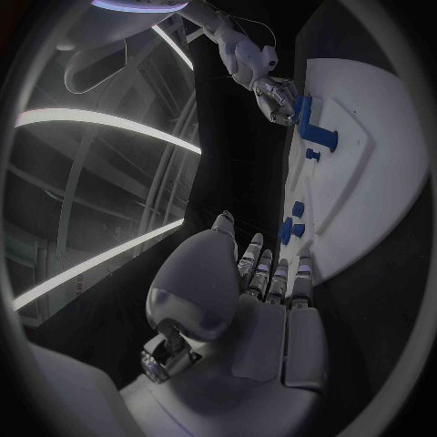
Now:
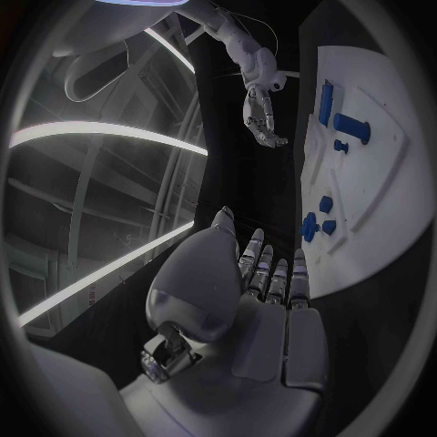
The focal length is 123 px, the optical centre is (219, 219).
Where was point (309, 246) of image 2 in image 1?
[286, 248]
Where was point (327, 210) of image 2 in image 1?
[299, 215]
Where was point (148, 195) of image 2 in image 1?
[140, 189]
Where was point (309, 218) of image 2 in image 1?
[287, 222]
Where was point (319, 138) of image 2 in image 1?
[299, 147]
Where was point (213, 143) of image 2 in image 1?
[207, 142]
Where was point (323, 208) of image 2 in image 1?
[296, 212]
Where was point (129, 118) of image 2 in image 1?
[126, 110]
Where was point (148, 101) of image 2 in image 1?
[146, 94]
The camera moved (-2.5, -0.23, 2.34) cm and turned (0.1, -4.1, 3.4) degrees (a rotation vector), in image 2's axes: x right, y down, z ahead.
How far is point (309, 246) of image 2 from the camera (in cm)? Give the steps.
Match in image 1: (286, 248)
Lens distortion: too large to triangulate
Estimated depth ≈ 24.4 cm
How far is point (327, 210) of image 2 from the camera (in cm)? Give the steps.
Match in image 1: (299, 215)
Lens distortion: too large to triangulate
Estimated depth ≈ 15.9 cm
